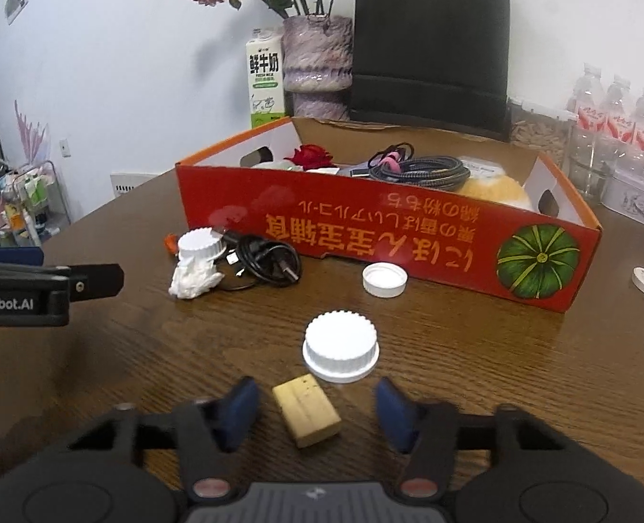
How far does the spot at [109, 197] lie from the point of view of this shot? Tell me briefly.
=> From the lens, the spot at [109, 197] is about 123.3 cm away.
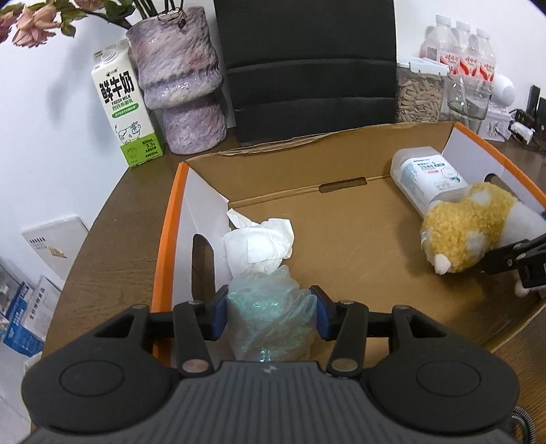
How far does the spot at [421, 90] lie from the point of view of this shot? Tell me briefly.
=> From the lens, the spot at [421, 90] is about 32.0 cm away.
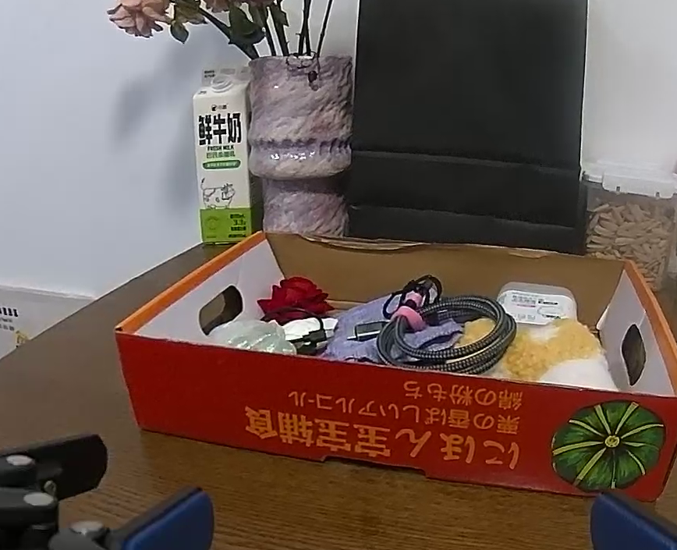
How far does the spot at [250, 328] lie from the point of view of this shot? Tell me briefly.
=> From the lens, the spot at [250, 328] is about 37.2 cm away.
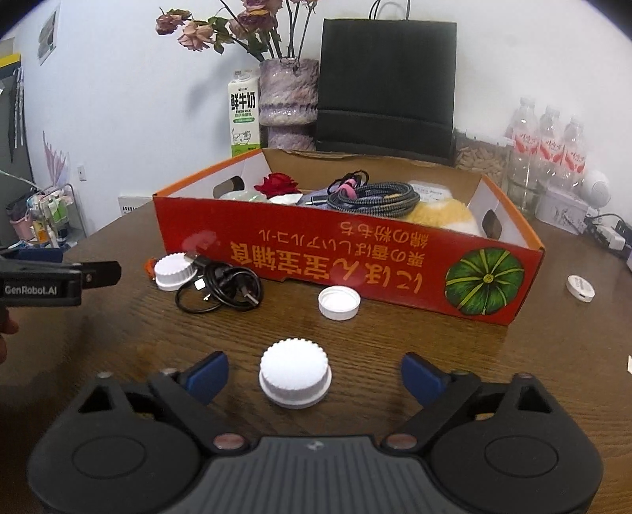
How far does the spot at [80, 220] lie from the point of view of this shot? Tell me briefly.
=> From the lens, the spot at [80, 220] is about 129.3 cm away.
